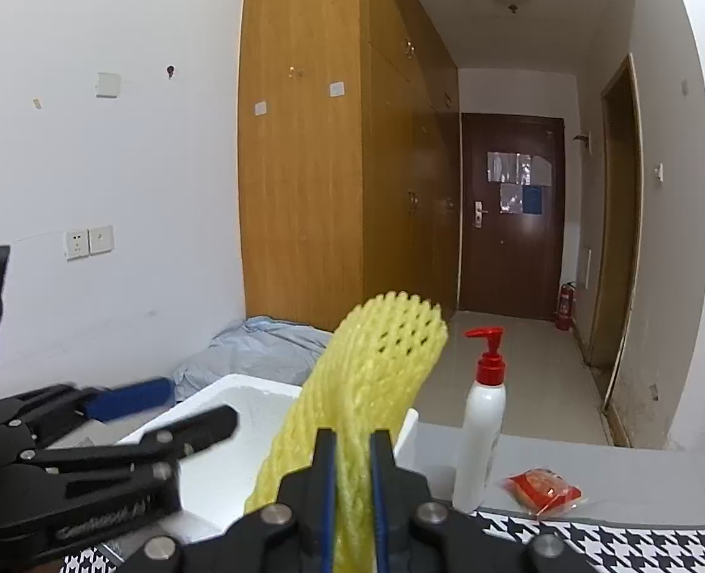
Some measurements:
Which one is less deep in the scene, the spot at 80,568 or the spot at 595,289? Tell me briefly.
The closer one is the spot at 80,568.

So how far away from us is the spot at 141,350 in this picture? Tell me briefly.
Close to 1.19 m.

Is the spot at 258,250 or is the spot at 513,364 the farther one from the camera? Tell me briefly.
The more distant is the spot at 513,364.

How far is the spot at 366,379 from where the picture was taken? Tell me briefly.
Roughly 0.12 m from the viewpoint.

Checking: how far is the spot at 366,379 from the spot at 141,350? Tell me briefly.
They're about 1.32 m apart.

